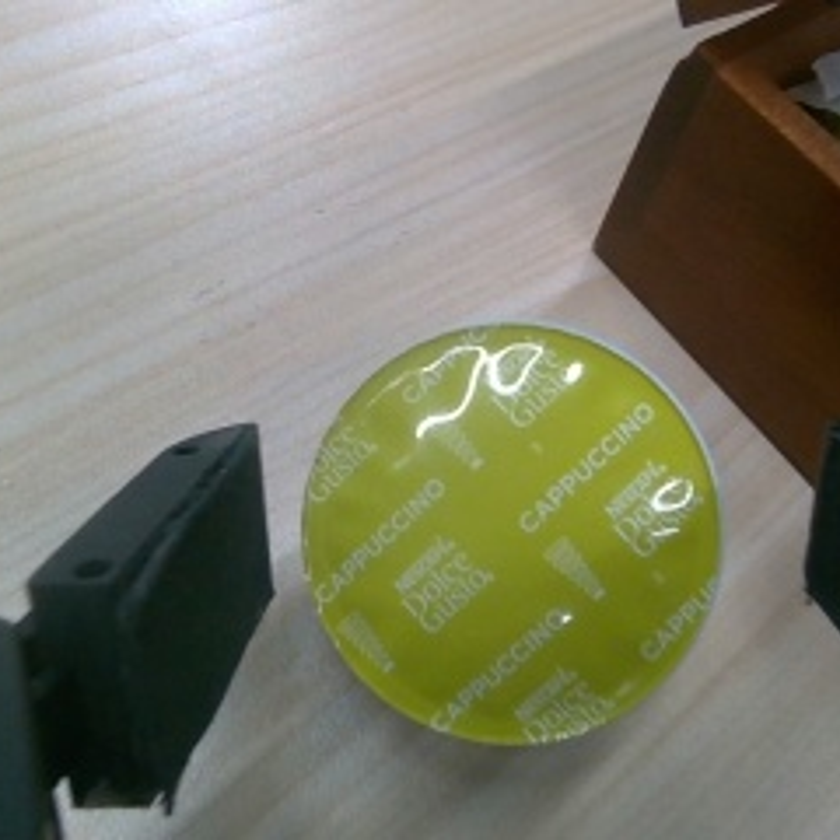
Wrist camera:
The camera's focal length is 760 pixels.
What's the actual width across the round yellow-green coffee capsule? Tell me briefly.
Around 5.3 centimetres across.
I want to know how far the round yellow-green coffee capsule is from the camera. Tell me briefly.
About 9.6 centimetres.
